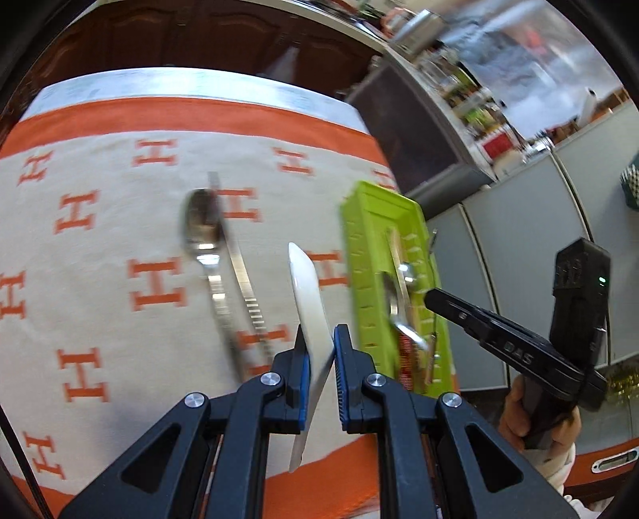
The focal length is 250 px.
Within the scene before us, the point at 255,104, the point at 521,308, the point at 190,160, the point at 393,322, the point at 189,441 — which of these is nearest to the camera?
the point at 189,441

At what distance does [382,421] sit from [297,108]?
43.7 centimetres

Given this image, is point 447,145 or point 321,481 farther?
point 447,145

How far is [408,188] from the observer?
72.8 cm

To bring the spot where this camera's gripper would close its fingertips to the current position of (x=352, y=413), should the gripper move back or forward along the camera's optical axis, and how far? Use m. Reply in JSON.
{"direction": "back", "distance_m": 0.065}

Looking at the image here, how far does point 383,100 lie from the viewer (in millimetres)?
743

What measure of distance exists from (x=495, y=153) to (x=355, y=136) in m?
0.580

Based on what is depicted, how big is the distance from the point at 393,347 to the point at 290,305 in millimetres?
138

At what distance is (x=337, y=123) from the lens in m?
0.389

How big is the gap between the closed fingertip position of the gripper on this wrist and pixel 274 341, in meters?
0.096

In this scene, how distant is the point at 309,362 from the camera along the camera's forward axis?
0.092 metres

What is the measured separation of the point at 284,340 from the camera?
21.8cm

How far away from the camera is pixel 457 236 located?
62.5 cm

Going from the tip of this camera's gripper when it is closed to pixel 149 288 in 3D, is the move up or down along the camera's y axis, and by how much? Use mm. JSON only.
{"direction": "up", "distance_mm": 20}

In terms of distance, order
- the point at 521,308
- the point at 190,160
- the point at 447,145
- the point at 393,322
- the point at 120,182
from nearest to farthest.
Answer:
the point at 120,182 < the point at 190,160 < the point at 393,322 < the point at 521,308 < the point at 447,145

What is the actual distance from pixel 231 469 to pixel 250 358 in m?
0.163

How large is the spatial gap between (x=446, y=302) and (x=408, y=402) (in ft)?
0.428

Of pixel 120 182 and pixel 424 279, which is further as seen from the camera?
pixel 424 279

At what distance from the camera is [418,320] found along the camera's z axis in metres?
0.309

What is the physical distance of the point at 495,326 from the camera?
0.389 feet

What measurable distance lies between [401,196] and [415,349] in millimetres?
206

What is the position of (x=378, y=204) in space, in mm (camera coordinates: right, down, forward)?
(84, -91, 324)

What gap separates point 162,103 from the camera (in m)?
0.220

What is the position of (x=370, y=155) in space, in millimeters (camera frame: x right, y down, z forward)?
(92, -204, 397)

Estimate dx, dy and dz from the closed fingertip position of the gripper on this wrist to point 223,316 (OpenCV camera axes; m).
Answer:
(-0.081, 0.004, 0.067)

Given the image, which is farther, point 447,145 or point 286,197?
point 447,145

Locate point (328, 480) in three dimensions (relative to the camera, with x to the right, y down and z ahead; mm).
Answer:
(11, 216, 184)
